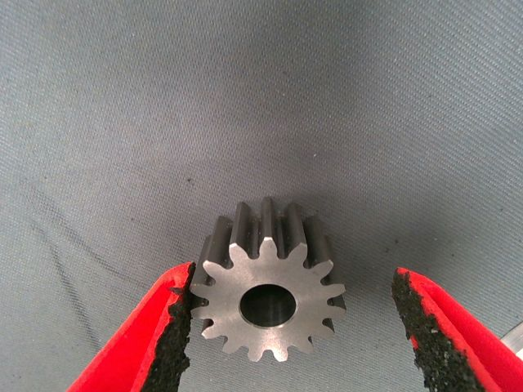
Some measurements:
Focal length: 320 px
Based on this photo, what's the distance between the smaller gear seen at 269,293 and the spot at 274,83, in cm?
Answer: 6
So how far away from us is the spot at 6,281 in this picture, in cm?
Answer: 11
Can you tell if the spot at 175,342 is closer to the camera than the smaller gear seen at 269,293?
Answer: Yes
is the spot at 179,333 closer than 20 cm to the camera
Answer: Yes
